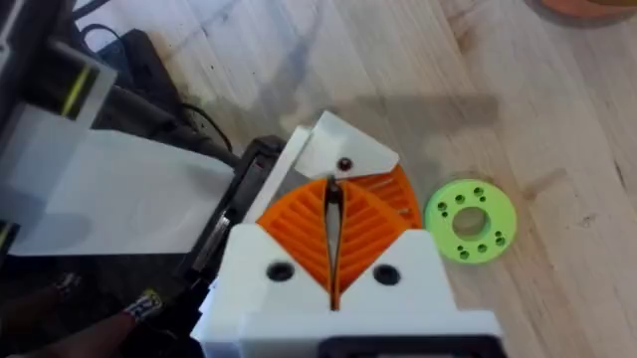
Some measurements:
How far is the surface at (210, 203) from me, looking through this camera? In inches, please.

Roughly 7.9 inches.

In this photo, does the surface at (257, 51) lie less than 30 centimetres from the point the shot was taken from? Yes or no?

no

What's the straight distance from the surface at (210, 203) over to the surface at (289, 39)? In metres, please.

I get 0.238 metres.

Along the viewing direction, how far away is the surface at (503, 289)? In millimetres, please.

401 millimetres.

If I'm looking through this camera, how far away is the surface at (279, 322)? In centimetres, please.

About 7.6 centimetres.

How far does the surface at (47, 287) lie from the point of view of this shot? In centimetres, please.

The camera is 141.8 centimetres from the surface at (47, 287).

